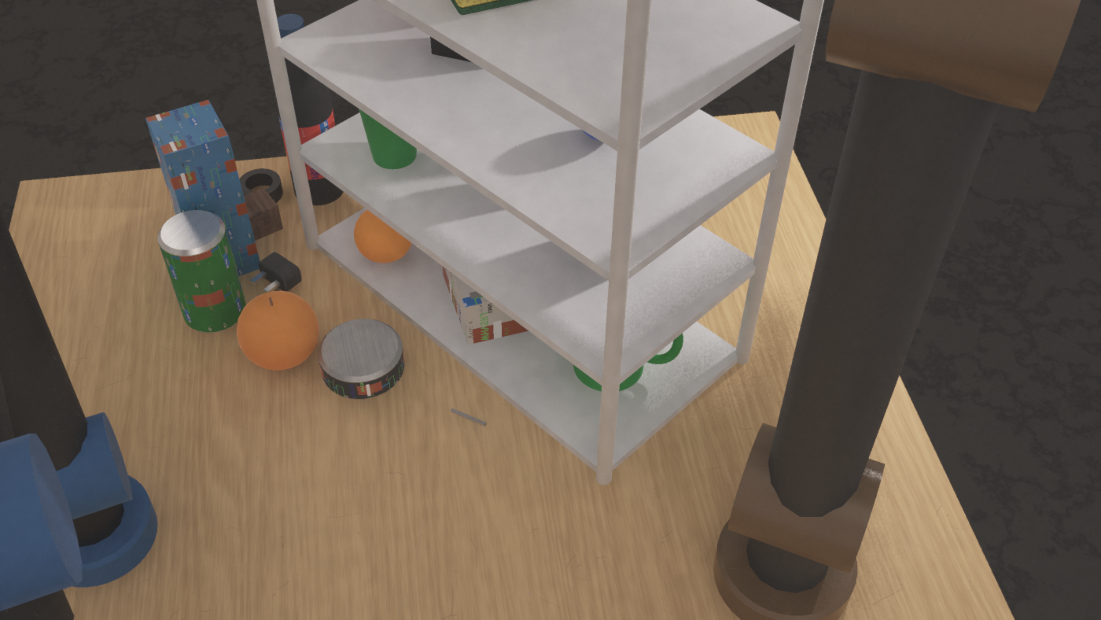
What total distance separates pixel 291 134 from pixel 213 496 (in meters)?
0.374

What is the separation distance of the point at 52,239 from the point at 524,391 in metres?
0.588

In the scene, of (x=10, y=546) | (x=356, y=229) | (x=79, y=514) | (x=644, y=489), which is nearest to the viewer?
(x=10, y=546)

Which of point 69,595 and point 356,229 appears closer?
point 69,595

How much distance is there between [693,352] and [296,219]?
49.0 centimetres

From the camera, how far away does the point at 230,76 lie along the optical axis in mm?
3028

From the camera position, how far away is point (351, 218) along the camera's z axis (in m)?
1.324

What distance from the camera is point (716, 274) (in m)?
1.083

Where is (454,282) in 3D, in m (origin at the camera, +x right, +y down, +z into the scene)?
(-0.100, -0.029, 1.189)

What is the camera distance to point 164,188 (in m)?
1.371

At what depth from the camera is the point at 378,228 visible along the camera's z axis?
1233 mm

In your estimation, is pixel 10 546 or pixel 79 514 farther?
pixel 79 514

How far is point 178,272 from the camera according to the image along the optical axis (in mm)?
1147

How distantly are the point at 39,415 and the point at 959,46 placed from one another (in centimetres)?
73.1

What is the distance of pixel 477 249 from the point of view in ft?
3.622

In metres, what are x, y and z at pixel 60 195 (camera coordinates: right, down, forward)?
(-0.580, -0.136, 1.361)

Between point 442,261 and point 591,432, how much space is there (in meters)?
0.220

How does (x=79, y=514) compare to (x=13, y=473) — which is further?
(x=79, y=514)

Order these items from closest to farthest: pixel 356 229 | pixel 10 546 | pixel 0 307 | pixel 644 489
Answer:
pixel 10 546
pixel 0 307
pixel 644 489
pixel 356 229

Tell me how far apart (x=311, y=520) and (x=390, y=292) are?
0.287 metres

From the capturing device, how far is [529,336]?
1203mm

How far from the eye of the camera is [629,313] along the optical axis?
104.8 centimetres

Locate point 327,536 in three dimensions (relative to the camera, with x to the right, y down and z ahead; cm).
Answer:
(-20.4, 20.7, 104.8)
